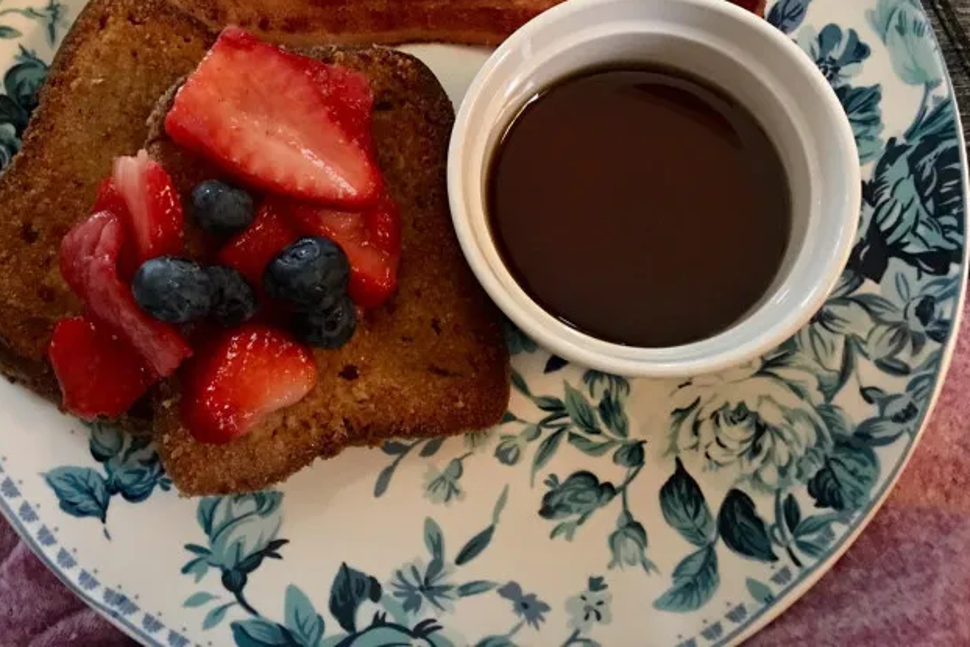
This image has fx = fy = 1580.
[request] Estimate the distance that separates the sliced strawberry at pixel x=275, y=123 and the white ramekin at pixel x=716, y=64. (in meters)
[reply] 0.102m
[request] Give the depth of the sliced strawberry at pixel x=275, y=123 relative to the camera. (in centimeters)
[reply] 34.7cm
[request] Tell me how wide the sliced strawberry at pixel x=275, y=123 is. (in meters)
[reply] 0.030m
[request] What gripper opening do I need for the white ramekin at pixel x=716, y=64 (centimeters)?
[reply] 9.1cm
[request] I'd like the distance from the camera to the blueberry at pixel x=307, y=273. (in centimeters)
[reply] 32.6cm
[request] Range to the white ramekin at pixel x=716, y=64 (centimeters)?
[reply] 36.2cm
